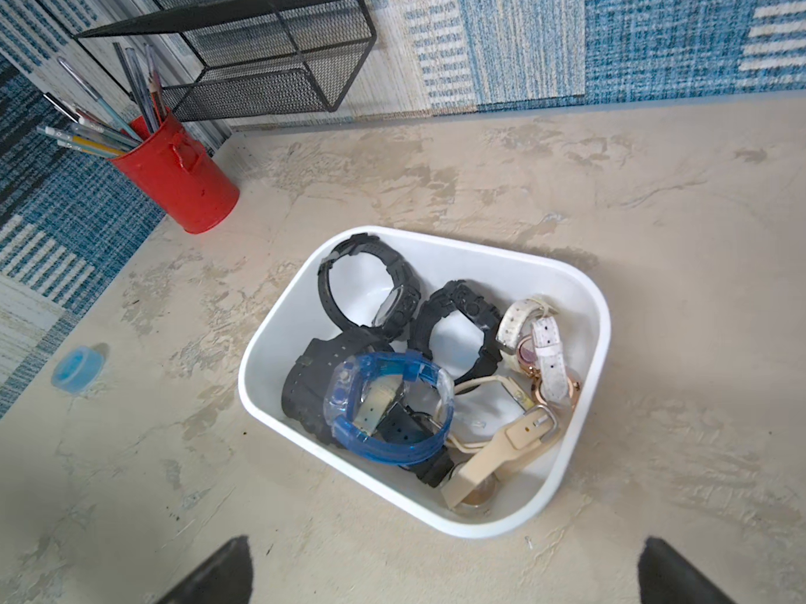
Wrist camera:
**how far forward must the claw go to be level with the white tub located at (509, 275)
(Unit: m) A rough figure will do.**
0.21 m

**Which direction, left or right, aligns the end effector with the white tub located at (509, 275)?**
right

